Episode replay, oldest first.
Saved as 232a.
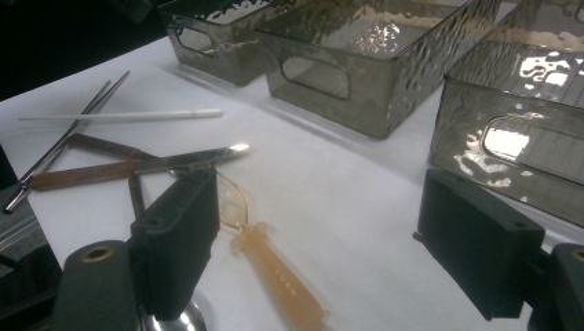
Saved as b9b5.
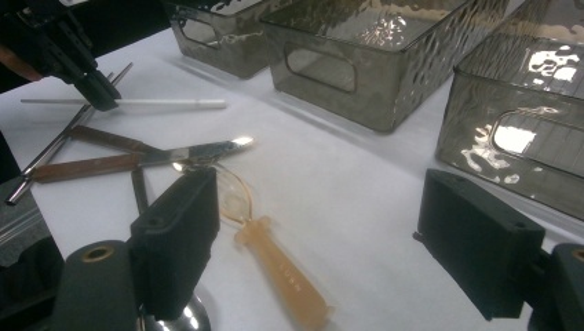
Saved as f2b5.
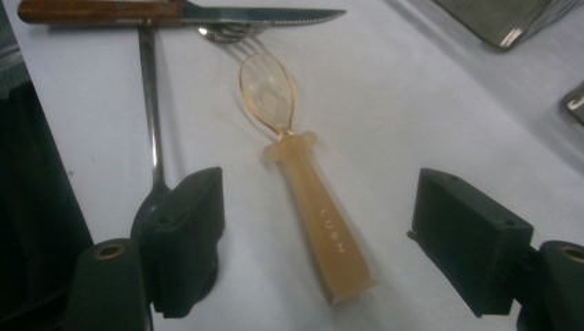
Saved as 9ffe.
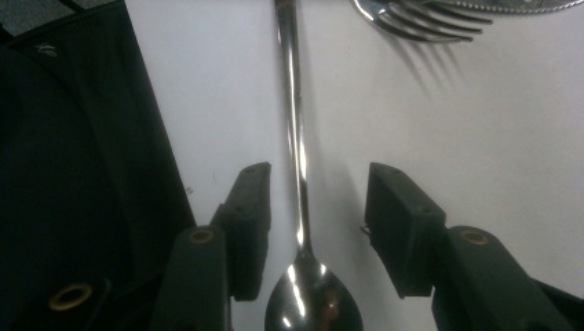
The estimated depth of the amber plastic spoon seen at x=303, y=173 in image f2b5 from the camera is 15 centimetres.
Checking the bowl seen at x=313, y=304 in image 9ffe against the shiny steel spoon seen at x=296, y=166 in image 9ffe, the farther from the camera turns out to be the shiny steel spoon.
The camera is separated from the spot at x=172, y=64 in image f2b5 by 18 centimetres.
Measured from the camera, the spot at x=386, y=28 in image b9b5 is 42 centimetres away.
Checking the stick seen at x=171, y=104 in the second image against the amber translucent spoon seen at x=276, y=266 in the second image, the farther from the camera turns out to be the stick.
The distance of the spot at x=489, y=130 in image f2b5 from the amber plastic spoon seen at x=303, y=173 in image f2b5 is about 11 centimetres.
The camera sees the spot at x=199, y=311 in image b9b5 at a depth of 17 centimetres.
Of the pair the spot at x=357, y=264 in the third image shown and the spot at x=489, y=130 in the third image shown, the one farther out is the spot at x=489, y=130 in the third image shown.
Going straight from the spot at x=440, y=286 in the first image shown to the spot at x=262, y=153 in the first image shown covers 17 centimetres.
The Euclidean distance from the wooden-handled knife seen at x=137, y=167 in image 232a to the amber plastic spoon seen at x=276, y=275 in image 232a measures 17 centimetres.
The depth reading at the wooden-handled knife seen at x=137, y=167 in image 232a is 27 centimetres.
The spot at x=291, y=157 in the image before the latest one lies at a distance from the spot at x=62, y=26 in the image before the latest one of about 18 centimetres.
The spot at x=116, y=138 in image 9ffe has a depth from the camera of 19 centimetres.
